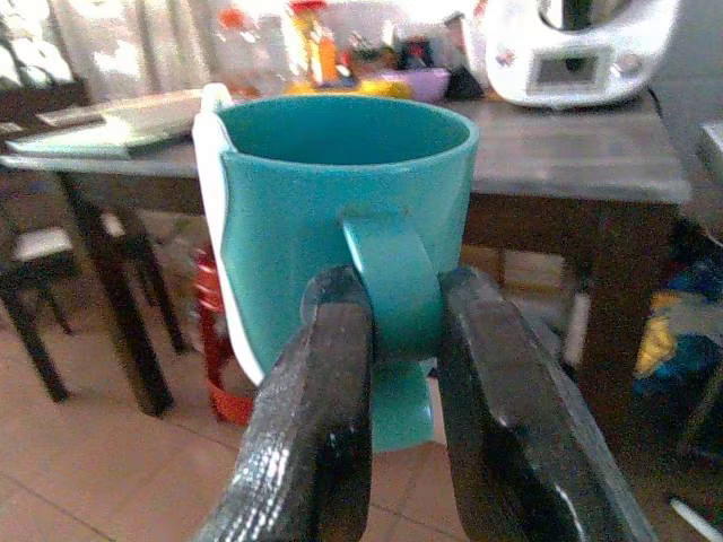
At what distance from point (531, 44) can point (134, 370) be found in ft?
3.680

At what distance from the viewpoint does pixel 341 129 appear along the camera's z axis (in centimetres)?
16.7

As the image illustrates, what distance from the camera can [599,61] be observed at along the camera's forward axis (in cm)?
71.5

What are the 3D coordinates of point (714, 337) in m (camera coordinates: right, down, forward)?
(0.555, 0.118, 0.701)

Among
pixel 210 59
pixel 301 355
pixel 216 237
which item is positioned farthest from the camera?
pixel 210 59

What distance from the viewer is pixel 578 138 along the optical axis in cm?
58.9

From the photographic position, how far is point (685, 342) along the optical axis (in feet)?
2.349

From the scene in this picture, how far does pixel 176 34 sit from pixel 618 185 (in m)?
1.324

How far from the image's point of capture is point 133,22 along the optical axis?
136.1 centimetres

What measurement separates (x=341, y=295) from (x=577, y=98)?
0.774 meters

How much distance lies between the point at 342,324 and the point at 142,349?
1.183 meters

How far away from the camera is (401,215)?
0.100 m

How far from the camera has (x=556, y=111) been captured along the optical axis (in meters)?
0.760

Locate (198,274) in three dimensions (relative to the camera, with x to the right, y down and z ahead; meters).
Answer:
(-0.340, 0.027, 0.951)

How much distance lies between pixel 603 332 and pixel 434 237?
0.472 m

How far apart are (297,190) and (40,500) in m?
1.262

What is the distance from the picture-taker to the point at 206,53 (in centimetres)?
130.8

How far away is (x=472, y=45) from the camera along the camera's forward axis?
0.975 m

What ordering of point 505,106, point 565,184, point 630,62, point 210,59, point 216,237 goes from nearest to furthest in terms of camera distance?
point 216,237
point 565,184
point 630,62
point 505,106
point 210,59

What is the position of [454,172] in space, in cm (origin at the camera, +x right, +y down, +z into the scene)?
(2.3, -2.2, 11.2)

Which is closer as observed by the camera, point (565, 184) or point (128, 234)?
point (565, 184)

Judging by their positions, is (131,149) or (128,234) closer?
(131,149)
